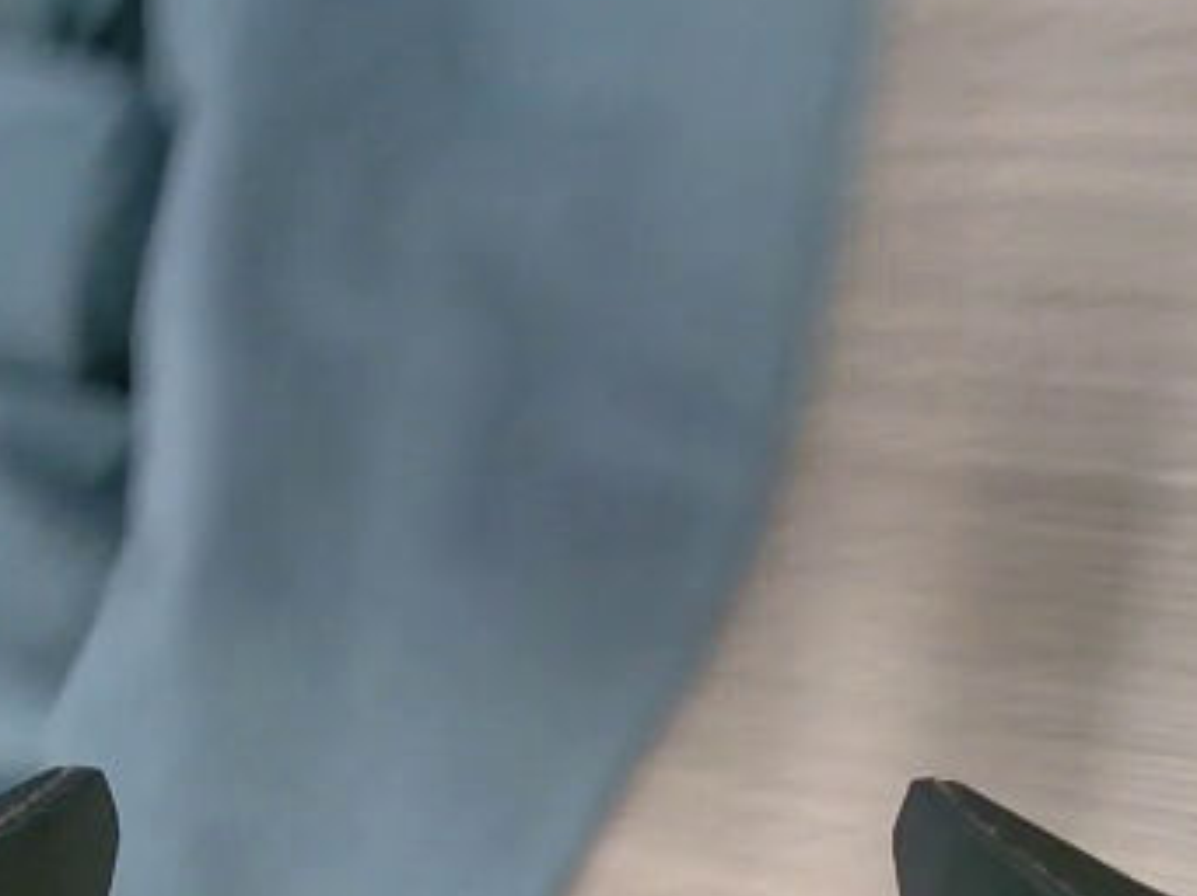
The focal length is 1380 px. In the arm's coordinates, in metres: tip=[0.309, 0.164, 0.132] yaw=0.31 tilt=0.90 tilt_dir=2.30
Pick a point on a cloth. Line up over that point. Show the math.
Cloth: at (229, 379)
Spot straight below the gripper: (786, 701)
Offset right in the image: about -0.070 m
Offset up in the image: about 0.054 m
Image right, in the arm's axes = (cos(yaw), sin(yaw)) = (cos(0.31), sin(0.31)) = (0.952, 0.305)
Image up, in the arm's axes = (-sin(yaw), cos(yaw)) = (-0.305, 0.952)
Move = offset right * image right + offset up * image up = -0.070 * (0.952, 0.305) + 0.054 * (-0.305, 0.952) = (-0.083, 0.030) m
New position = tip + move = (0.309, 0.164) + (-0.083, 0.030) = (0.226, 0.194) m
Length of the move = sqrt((-0.083)^2 + 0.030^2) = 0.088 m
Lined up before moving (within 0.02 m)? 0.088 >= 0.02, so no
